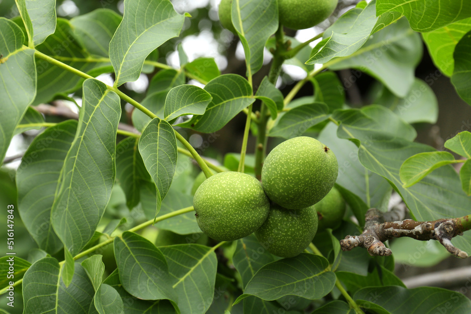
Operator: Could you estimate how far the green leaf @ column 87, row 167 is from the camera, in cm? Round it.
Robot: Looks like 28 cm.
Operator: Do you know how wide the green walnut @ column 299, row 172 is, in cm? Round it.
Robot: Close to 4 cm.
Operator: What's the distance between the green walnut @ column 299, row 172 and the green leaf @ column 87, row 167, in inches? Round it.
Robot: About 5 in, straight-line.
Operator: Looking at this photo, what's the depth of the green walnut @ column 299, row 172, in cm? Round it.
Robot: 30 cm from the camera.
